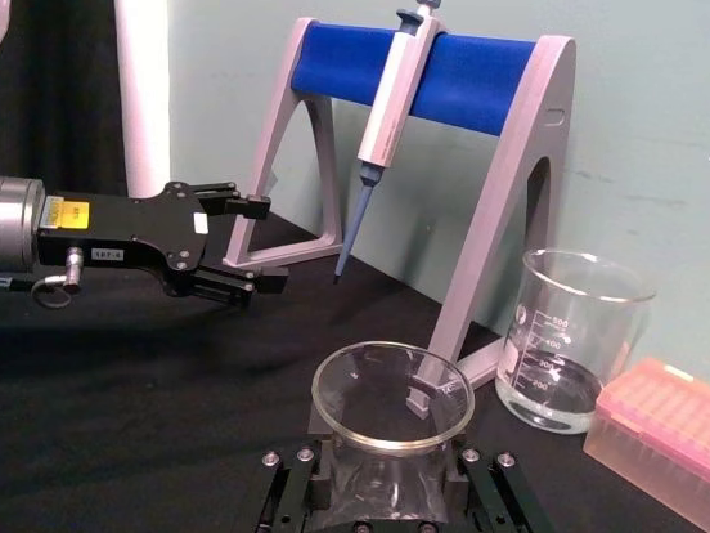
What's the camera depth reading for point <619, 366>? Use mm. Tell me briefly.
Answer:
369 millimeters, roughly.
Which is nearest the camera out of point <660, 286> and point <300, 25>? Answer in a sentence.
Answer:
Point <660, 286> is nearer.
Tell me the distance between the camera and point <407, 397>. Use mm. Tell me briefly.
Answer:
Somewhere near 166 millimeters.
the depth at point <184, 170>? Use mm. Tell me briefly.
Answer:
980 millimeters, roughly.
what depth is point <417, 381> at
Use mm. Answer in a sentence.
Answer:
It's about 165 millimeters away.
